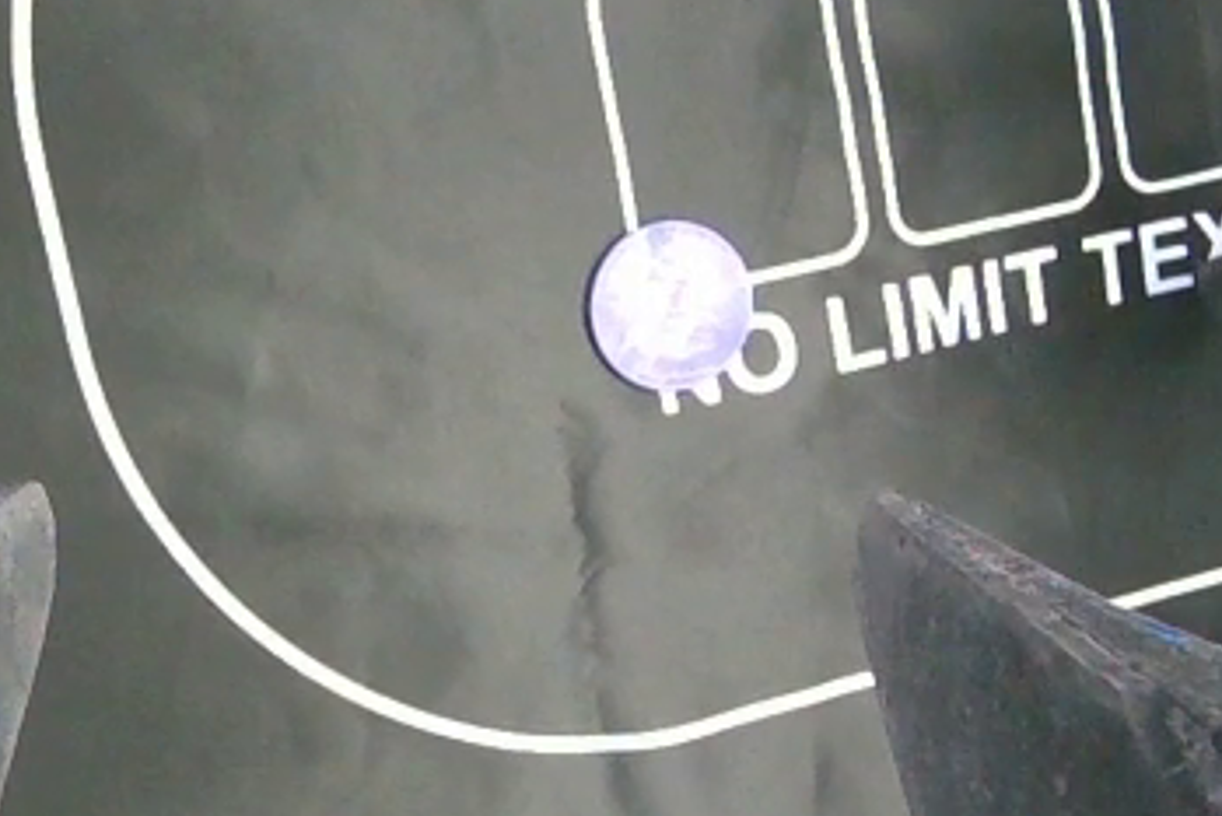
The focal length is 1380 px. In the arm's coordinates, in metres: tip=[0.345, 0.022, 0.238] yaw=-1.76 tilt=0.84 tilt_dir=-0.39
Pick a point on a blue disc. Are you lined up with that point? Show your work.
Blue disc: pixel (670, 299)
Spot straight below the gripper: (272, 373)
Gap right in the picture ≈ 0.110 m
Gap up in the picture ≈ 0.020 m
Picture right, in the arm's axes = (cos(yaw), sin(yaw)) = (cos(-1.76), sin(-1.76)) = (-0.188, -0.982)
Picture up, in the arm's axes = (-sin(yaw), cos(yaw)) = (0.982, -0.188)
Move = gap right × picture right + gap up × picture up = 0.110 × (-0.188, -0.982) + 0.020 × (0.982, -0.188) = (-0.001, -0.112) m
Goal = tip + move = (0.345, 0.022) + (-0.001, -0.112) = (0.344, -0.090) m
Length of the move = √((-0.001)² + (-0.112)²) = 0.112 m
Lined up (within 0.02 m)? 0.112 ≥ 0.02, so no
